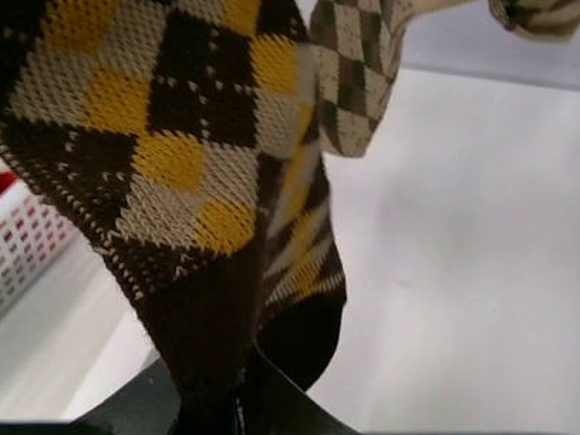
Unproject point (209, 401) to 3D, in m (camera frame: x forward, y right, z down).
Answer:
(0.085, -0.013, 0.029)

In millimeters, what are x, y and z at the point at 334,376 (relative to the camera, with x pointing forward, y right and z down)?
(329, 26, 94)

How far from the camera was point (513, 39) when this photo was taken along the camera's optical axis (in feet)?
1.704

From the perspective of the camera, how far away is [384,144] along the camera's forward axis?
0.469 m

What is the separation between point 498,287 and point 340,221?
0.373 ft

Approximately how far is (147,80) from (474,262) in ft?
1.134

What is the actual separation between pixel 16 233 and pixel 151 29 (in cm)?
27.9

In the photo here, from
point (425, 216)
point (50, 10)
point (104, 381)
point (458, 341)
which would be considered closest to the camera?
point (50, 10)

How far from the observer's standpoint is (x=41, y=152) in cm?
6.5

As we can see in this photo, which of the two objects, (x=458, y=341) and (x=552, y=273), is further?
(x=552, y=273)

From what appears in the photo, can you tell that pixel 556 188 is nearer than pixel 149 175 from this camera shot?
No

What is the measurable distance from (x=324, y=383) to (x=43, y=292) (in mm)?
201

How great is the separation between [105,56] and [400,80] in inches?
19.18

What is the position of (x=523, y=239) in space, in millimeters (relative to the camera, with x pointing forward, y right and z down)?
(399, 159, 16)

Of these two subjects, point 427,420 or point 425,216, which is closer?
point 427,420

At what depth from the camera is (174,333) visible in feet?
0.255

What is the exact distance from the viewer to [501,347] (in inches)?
13.47

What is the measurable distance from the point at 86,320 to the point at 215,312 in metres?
0.303

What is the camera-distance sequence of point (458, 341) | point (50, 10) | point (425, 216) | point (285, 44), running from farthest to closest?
point (425, 216) → point (458, 341) → point (285, 44) → point (50, 10)

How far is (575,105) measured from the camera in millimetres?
498

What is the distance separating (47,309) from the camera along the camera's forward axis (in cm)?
36.0

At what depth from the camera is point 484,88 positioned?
517 millimetres

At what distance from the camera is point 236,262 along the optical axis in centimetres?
8.4
